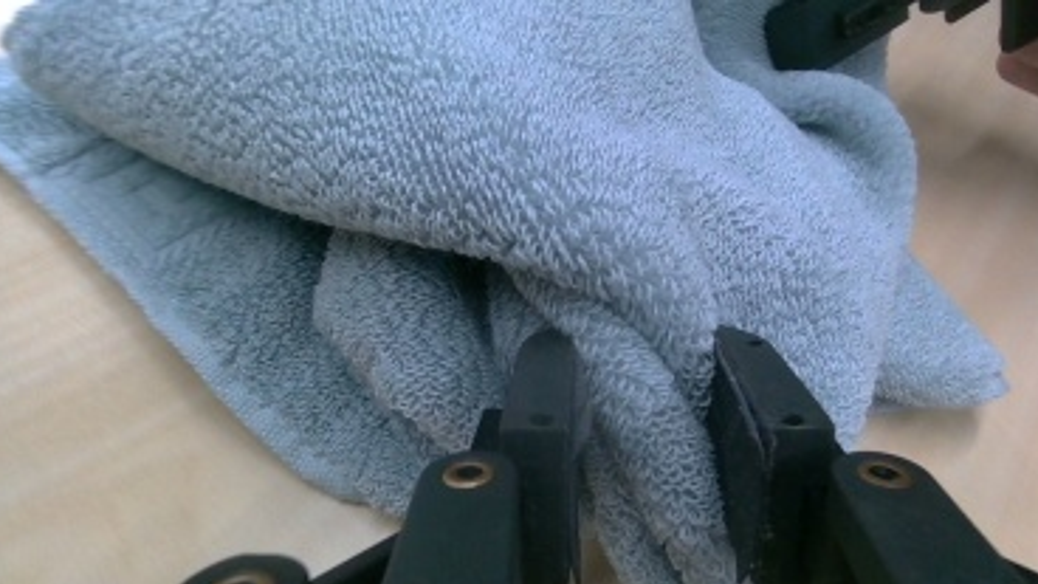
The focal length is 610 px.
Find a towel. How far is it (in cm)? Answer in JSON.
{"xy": [373, 184], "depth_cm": 9.4}
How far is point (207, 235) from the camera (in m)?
0.146
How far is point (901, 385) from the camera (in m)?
0.166
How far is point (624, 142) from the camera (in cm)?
10.2
